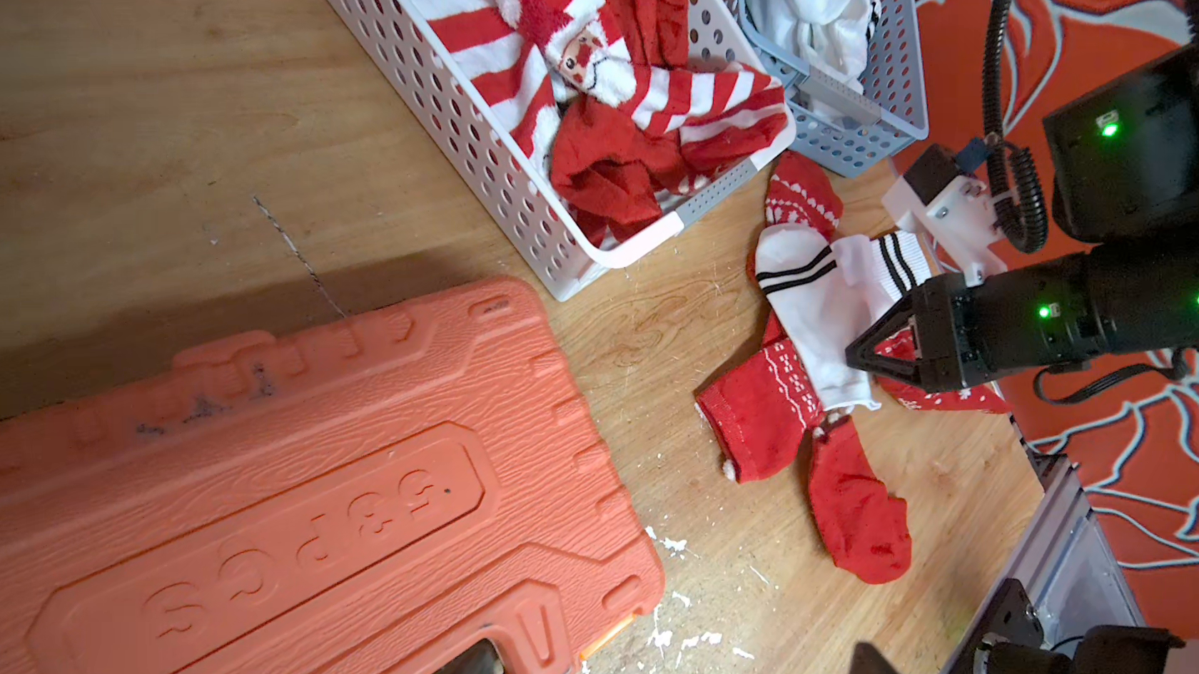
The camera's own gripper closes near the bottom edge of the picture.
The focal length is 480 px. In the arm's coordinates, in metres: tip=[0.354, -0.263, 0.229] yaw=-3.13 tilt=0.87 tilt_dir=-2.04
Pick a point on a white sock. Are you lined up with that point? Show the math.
White sock: at (829, 287)
Spot straight below the gripper: (514, 597)
Gap right in the image ~ 0.247 m
Gap up in the image ~ 0.217 m
Image right, in the arm's axes = (cos(yaw), sin(yaw)) = (cos(-3.13), sin(-3.13)) = (-1.000, -0.012)
Image up, in the arm's axes = (-sin(yaw), cos(yaw)) = (0.012, -1.000)
Move = gap right * image right + gap up * image up = 0.247 * (-1.000, -0.012) + 0.217 * (0.012, -1.000) = (-0.244, -0.220) m
Target = tip + move = (0.354, -0.263) + (-0.244, -0.220) = (0.110, -0.483) m
Length of the move = sqrt((-0.244)**2 + (-0.220)**2) = 0.329 m
Lined up (within 0.02 m)? 0.329 >= 0.02, so no
